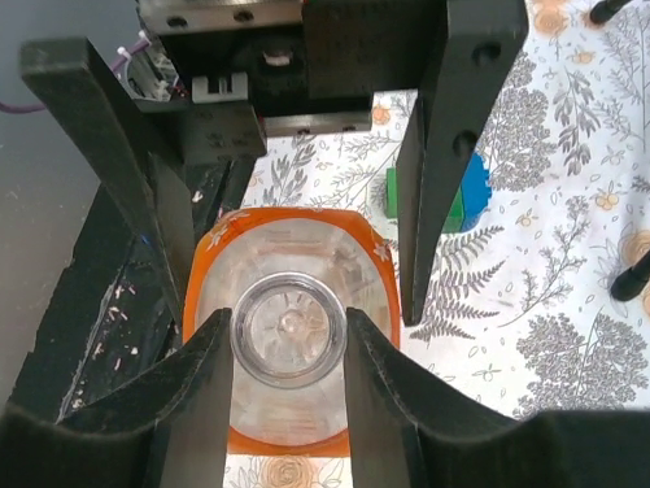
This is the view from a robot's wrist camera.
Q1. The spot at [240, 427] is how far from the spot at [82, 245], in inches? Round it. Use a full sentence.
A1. The estimated distance from the spot at [240, 427] to the spot at [82, 245] is 14 in.

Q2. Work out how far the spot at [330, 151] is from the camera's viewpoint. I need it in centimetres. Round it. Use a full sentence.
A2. The spot at [330, 151] has a depth from the camera of 47 cm.

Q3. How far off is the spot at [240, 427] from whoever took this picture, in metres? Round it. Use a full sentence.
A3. In camera coordinates, the spot at [240, 427] has a depth of 0.17 m.

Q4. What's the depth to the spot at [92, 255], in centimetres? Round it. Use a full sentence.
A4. From the viewpoint of this photo, the spot at [92, 255] is 46 cm away.

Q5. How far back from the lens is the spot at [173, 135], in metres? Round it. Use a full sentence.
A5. The spot at [173, 135] lies at roughly 0.20 m from the camera.

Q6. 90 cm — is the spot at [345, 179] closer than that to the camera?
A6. Yep.

